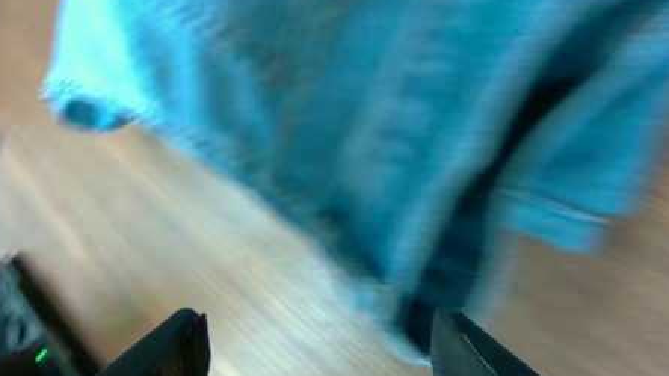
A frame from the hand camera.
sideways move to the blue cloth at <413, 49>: right: 37 mm
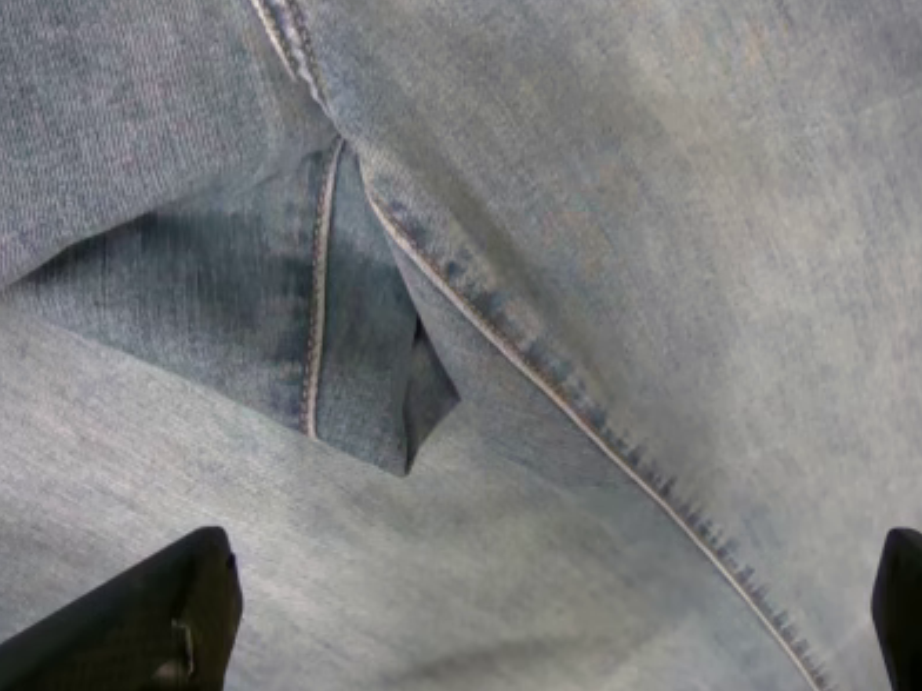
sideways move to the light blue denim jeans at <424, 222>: left: 38 mm
